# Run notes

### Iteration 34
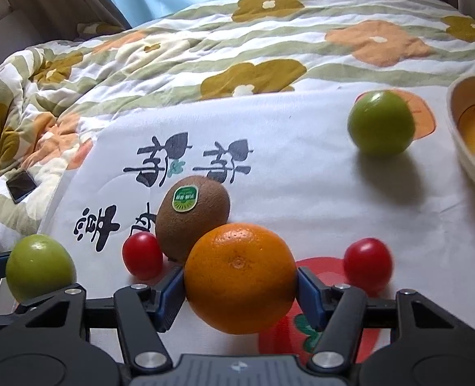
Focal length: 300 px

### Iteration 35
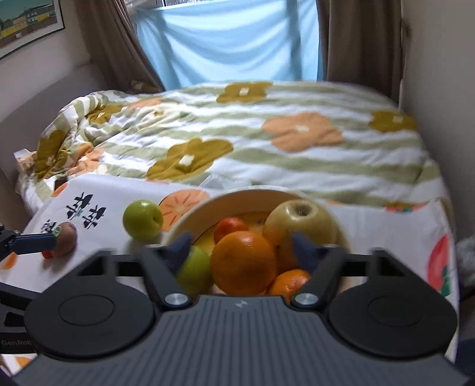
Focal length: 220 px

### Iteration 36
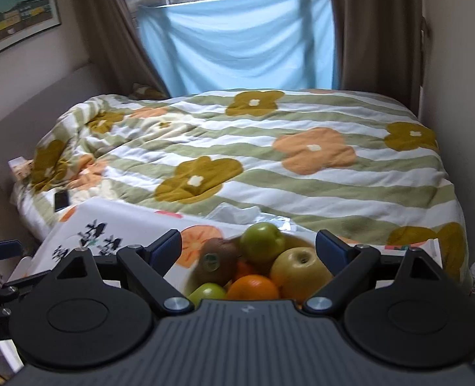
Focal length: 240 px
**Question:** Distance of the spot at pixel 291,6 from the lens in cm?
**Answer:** 108.0

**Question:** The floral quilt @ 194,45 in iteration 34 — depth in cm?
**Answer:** 89.3

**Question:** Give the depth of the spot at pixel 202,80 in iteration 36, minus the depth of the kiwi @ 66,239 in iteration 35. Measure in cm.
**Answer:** 130.2

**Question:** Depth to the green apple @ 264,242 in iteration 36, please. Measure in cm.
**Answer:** 28.5

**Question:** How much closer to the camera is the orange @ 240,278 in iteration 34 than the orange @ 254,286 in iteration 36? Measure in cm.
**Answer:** 12.5

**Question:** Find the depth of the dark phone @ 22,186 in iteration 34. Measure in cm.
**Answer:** 66.4

